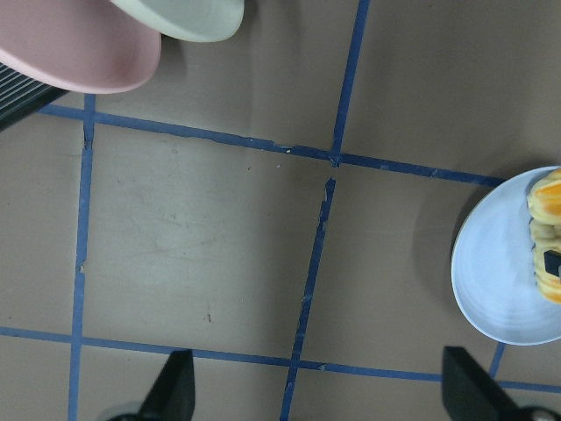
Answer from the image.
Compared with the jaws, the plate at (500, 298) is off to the right.
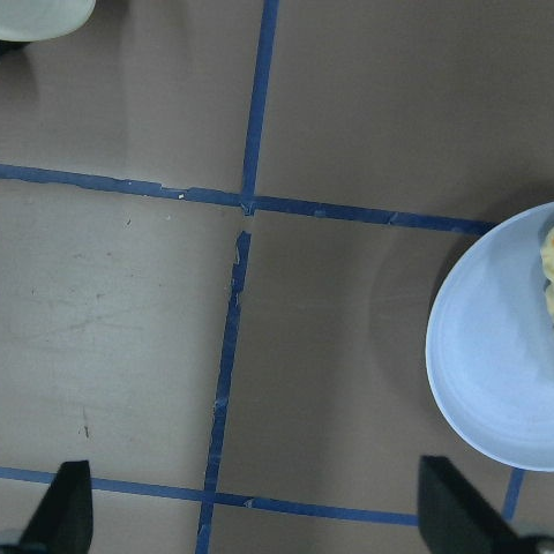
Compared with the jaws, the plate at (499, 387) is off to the right.
